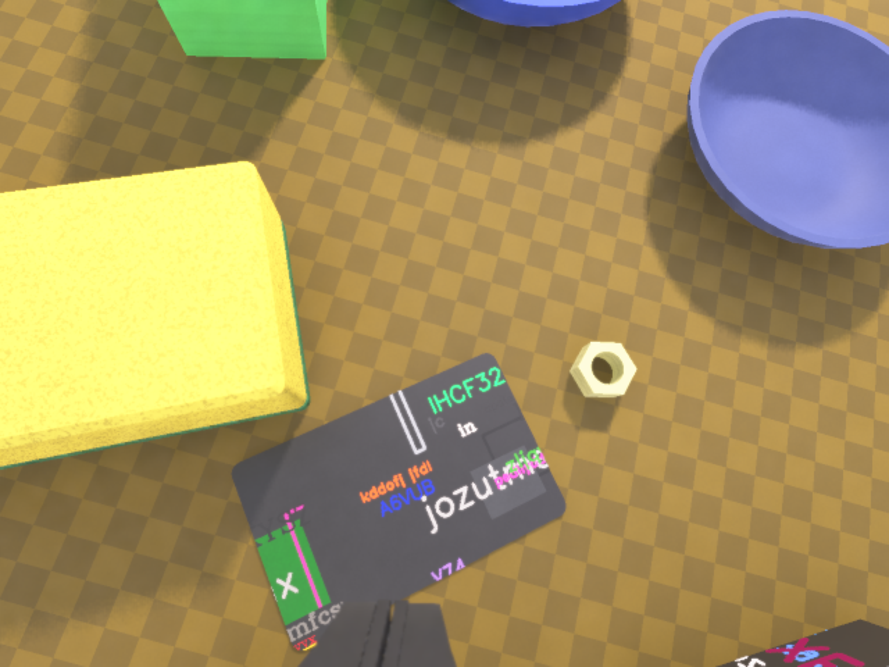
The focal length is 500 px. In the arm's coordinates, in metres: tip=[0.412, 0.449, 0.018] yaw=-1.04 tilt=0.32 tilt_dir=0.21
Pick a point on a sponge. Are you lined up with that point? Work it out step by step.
Sponge: at (143, 311)
Spot straight below the gripper: (396, 553)
Gap right in the picture ≈ -0.061 m
Gap up in the picture ≈ 0.059 m
Picture right, in the arm's axes = (cos(yaw), sin(yaw)) = (cos(-1.04), sin(-1.04)) = (0.506, -0.862)
Picture up, in the arm's axes = (-sin(yaw), cos(yaw)) = (0.862, 0.506)
Move = gap right × picture right + gap up × picture up = -0.061 × (0.506, -0.862) + 0.059 × (0.862, 0.506) = (0.020, 0.082) m
Goal = tip + move = (0.412, 0.449) + (0.020, 0.082) = (0.432, 0.531) m
Length of the move = √(0.020² + 0.082²) = 0.084 m
Lined up (within 0.02 m)? 0.084 ≥ 0.02, so no
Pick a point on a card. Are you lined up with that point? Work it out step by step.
Card: at (395, 495)
Spot straight below the gripper: (396, 553)
Gap right in the picture ≈ -0.001 m
Gap up in the picture ≈ 0.016 m
Picture right, in the arm's axes = (cos(yaw), sin(yaw)) = (cos(-1.04), sin(-1.04)) = (0.506, -0.862)
Picture up, in the arm's axes = (-sin(yaw), cos(yaw)) = (0.862, 0.506)
Move = gap right × picture right + gap up × picture up = -0.001 × (0.506, -0.862) + 0.016 × (0.862, 0.506) = (0.013, 0.009) m
Goal = tip + move = (0.412, 0.449) + (0.013, 0.009) = (0.425, 0.458) m
Length of the move = √(0.013² + 0.009²) = 0.016 m
Lined up (within 0.02 m)? 0.016 < 0.02, so yes
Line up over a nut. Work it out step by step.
Nut: at (616, 363)
Spot straight below the gripper: (396, 553)
Gap right in the picture ≈ 0.067 m
Gap up in the picture ≈ 0.057 m
Picture right, in the arm's axes = (cos(yaw), sin(yaw)) = (cos(-1.04), sin(-1.04)) = (0.506, -0.862)
Picture up, in the arm's axes = (-sin(yaw), cos(yaw)) = (0.862, 0.506)
Move = gap right × picture right + gap up × picture up = 0.067 × (0.506, -0.862) + 0.057 × (0.862, 0.506) = (0.083, -0.029) m
Goal = tip + move = (0.412, 0.449) + (0.083, -0.029) = (0.495, 0.420) m
Length of the move = √(0.083² + (-0.029)²) = 0.088 m
Already lined up (within 0.02 m)? 0.088 ≥ 0.02, so no
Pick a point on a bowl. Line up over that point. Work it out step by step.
Bowl: at (796, 127)
Spot straight below the gripper: (396, 553)
Gap right in the picture ≈ 0.144 m
Gap up in the picture ≈ 0.150 m
Picture right, in the arm's axes = (cos(yaw), sin(yaw)) = (cos(-1.04), sin(-1.04)) = (0.506, -0.862)
Picture up, in the arm's axes = (-sin(yaw), cos(yaw)) = (0.862, 0.506)
Move = gap right × picture right + gap up × picture up = 0.144 × (0.506, -0.862) + 0.150 × (0.862, 0.506) = (0.202, -0.048) m
Goal = tip + move = (0.412, 0.449) + (0.202, -0.048) = (0.614, 0.401) m
Length of the move = √(0.202² + (-0.048)²) = 0.208 m
Already lined up (within 0.02 m)? 0.208 ≥ 0.02, so no
